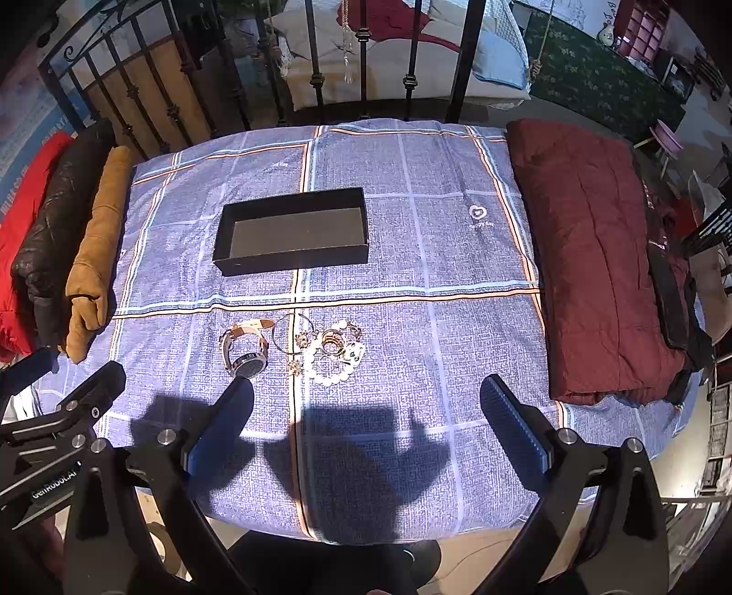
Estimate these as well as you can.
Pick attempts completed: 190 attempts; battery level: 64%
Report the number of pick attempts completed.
190 pick attempts have been completed.
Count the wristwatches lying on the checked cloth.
There is one wristwatch on the cloth.
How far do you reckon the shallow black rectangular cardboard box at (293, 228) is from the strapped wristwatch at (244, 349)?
about 18.0 centimeters
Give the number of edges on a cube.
Twelve edges.
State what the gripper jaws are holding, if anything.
The gripper jaws aren't holding anything.
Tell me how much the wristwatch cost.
Can't tell from the photo.
